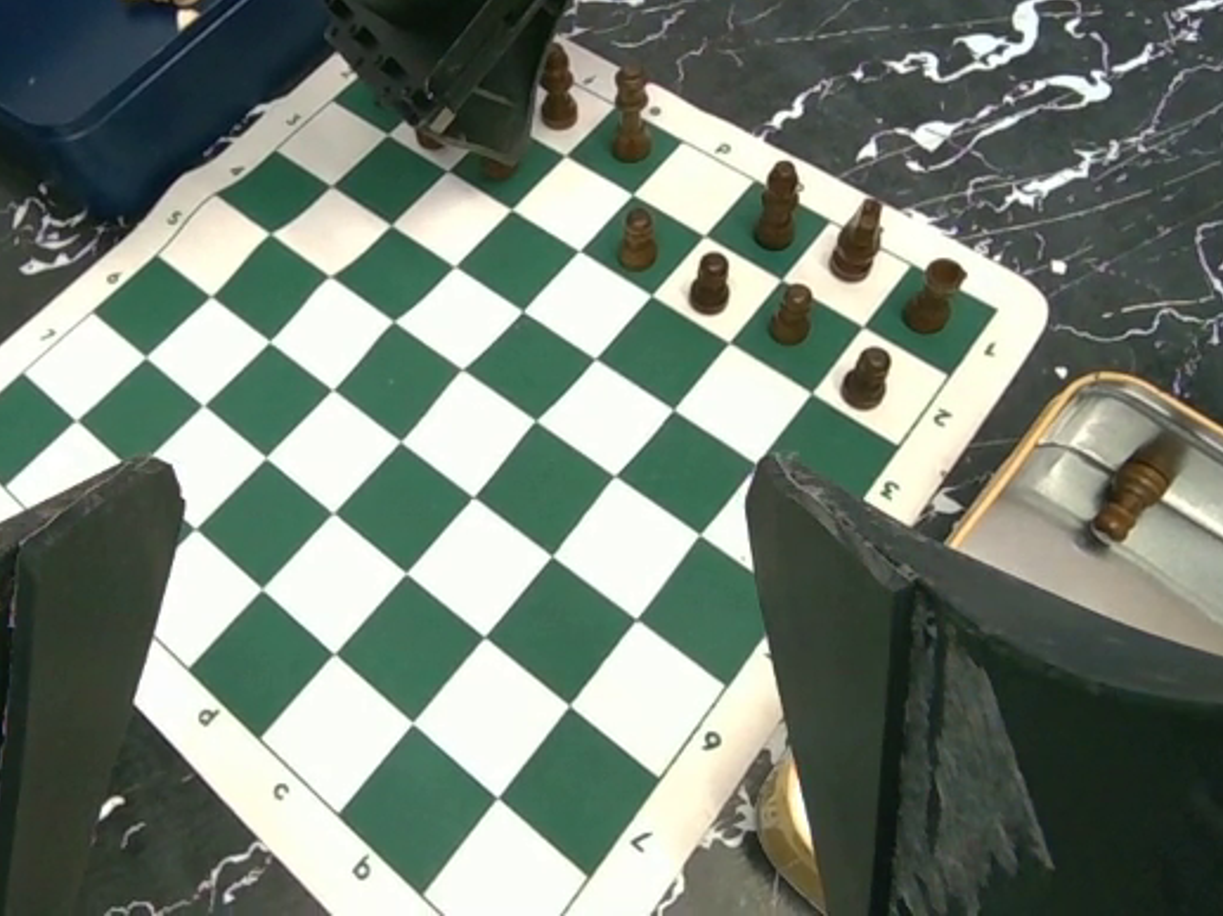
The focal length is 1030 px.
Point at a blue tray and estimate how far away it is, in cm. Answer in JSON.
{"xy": [60, 65], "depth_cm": 51.4}
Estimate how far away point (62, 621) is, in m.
0.110
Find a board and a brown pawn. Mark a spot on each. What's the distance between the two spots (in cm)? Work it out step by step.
Board: pixel (462, 429), depth ≈ 39.3 cm
Brown pawn: pixel (930, 306), depth ≈ 38.7 cm
Gap across the image ≈ 18.3 cm
Depth gap = 39.3 - 38.7 = 0.6 cm
Distance = √(gap across the image² + depth gap²) = √(18.3² + 0.6²) = 18.3 cm
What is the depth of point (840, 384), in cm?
38.8
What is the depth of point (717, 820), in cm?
31.9
